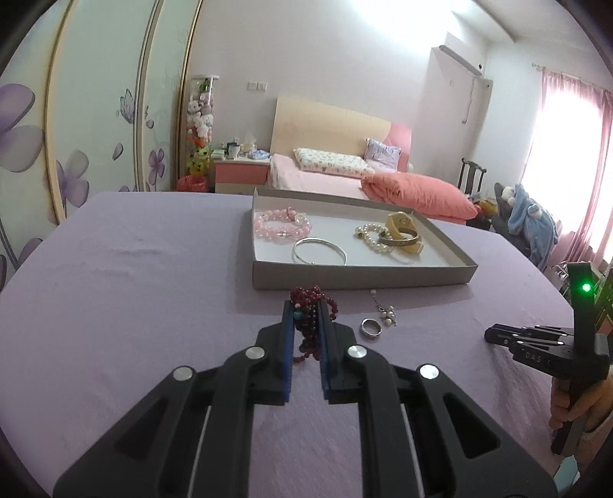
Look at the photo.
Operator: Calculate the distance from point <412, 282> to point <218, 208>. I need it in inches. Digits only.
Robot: 12.2
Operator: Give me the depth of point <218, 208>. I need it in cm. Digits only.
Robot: 36.4
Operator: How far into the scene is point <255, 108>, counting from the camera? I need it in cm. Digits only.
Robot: 182.6
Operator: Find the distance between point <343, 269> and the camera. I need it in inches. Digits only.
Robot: 9.2
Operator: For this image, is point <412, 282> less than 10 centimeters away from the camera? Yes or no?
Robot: No
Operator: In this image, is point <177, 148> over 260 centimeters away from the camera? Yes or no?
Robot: No
